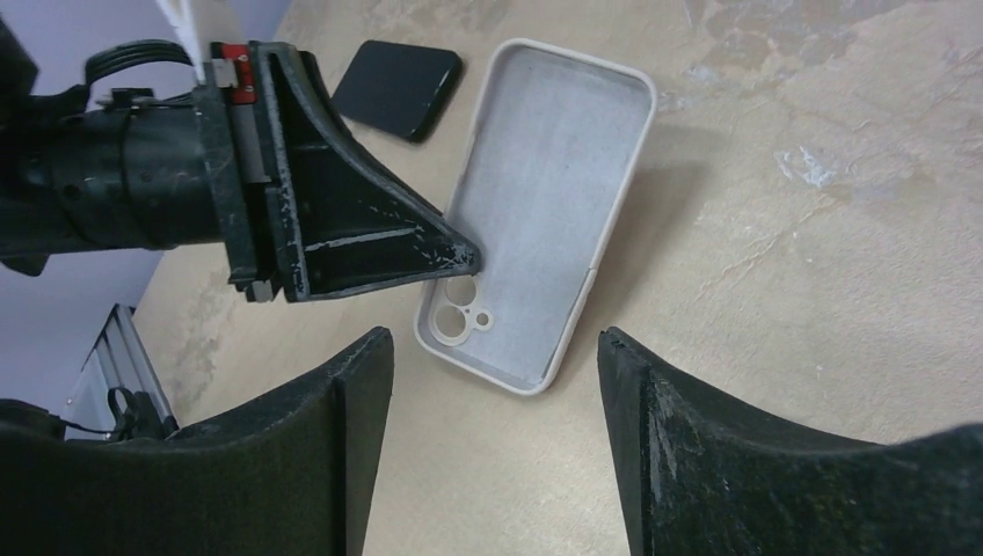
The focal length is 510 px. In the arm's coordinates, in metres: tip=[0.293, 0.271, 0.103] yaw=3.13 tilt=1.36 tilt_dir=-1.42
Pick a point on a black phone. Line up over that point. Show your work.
Black phone: at (398, 86)
Going straight down, the gripper lands at: (625, 390)
Gap right in the image ≈ -0.148 m
Gap up in the image ≈ 0.245 m
Image right, in the arm's axes = (cos(yaw), sin(yaw)) = (cos(3.13), sin(3.13)) = (-1.000, 0.012)
Image up, in the arm's axes = (-sin(yaw), cos(yaw)) = (-0.012, -1.000)
Move = gap right × image right + gap up × image up = -0.148 × (-1.000, 0.012) + 0.245 × (-0.012, -1.000) = (0.145, -0.247) m
Target = tip + move = (0.293, 0.271) + (0.145, -0.247) = (0.438, 0.024) m
Length of the move = √(0.145² + (-0.247)²) = 0.286 m
Lined up before the move (within 0.02 m)? 0.286 ≥ 0.02, so no
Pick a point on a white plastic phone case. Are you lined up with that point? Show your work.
White plastic phone case: at (565, 112)
Going straight down, the gripper lands at: (625, 390)
Gap right in the image ≈ 0.007 m, ignoring height (the point only appears left of the landing spot because of the viewpoint)
Gap up in the image ≈ 0.111 m
Image right, in the arm's axes = (cos(yaw), sin(yaw)) = (cos(3.13), sin(3.13)) = (-1.000, 0.012)
Image up, in the arm's axes = (-sin(yaw), cos(yaw)) = (-0.012, -1.000)
Move = gap right × image right + gap up × image up = 0.007 × (-1.000, 0.012) + 0.111 × (-0.012, -1.000) = (-0.008, -0.111) m
Target = tip + move = (0.293, 0.271) + (-0.008, -0.111) = (0.285, 0.160) m
Length of the move = √((-0.008)² + (-0.111)²) = 0.111 m
Lined up (within 0.02 m)? 0.111 ≥ 0.02, so no
